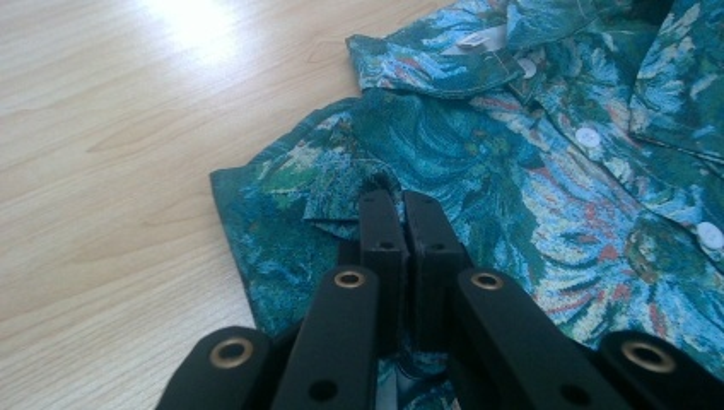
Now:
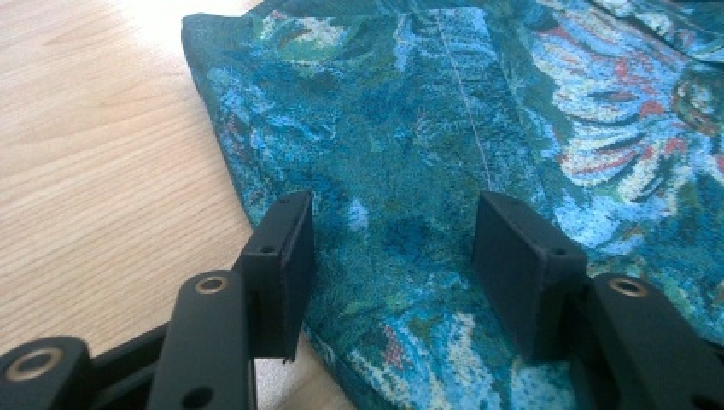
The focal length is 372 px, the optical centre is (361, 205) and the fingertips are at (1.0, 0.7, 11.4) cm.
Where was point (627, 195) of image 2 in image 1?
[580, 336]
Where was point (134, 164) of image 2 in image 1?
[179, 291]
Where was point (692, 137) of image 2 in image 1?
[635, 284]
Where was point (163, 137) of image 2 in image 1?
[202, 263]
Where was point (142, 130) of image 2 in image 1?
[183, 254]
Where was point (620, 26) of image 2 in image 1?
[592, 169]
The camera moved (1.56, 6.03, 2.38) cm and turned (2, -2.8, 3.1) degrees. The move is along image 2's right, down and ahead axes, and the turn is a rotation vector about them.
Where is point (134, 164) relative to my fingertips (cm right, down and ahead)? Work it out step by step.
Same point in image 1: (179, 291)
Lens distortion: small
With the camera's turn undone = (179, 291) rotated by (-2, 2.8, -3.1) degrees = (205, 312)
Parallax in y = 312 - 164 = 148 px
Pixels from centre = 312 - 205 = 107 px
Depth = (focal length × move down - pixels from centre × move ahead) / parallax = (372 × 6.03 - 107 × 2.38) / 148 = (2243.16 - 254.66) / 148 = 1988.5 / 148 = 13.4 cm
Right of the camera = (x - centre x) × depth / focal length = (134 - 361) × 13.4 / 372 = -8.2 cm
Down from the camera = (y - centre y) × depth / focal length = (164 - 205) × 13.4 / 372 = -1.5 cm
Offset = (right, down, depth) - fingertips = (-8.2, -1.5, 13.4) - (1.0, 0.7, 11.4) = (-9.2, -2.2, 2.0) cm
If I closed now, would that point be between the fingertips? no
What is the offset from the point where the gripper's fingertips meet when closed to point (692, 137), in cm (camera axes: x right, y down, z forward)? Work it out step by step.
Same point in image 1: (635, 284)
Lens distortion: small
With the camera's turn undone = (635, 284) rotated by (-2, 2.8, -3.1) degrees = (671, 285)
Parallax in y = 285 - 137 = 148 px
Pixels from centre = 285 - 205 = 80 px
Depth = (focal length × move down - pixels from centre × move ahead) / parallax = (372 × 6.03 - 80 × 2.38) / 148 = (2243.16 - 190.4) / 148 = 2052.76 / 148 = 13.9 cm
Right of the camera = (x - centre x) × depth / focal length = (692 - 361) × 13.9 / 372 = 12.4 cm
Down from the camera = (y - centre y) × depth / focal length = (137 - 205) × 13.9 / 372 = -2.5 cm
Offset = (right, down, depth) - fingertips = (12.4, -2.5, 13.9) - (1.0, 0.7, 11.4) = (11.4, -3.2, 2.5) cm
If I closed now, would that point be between the fingertips? no
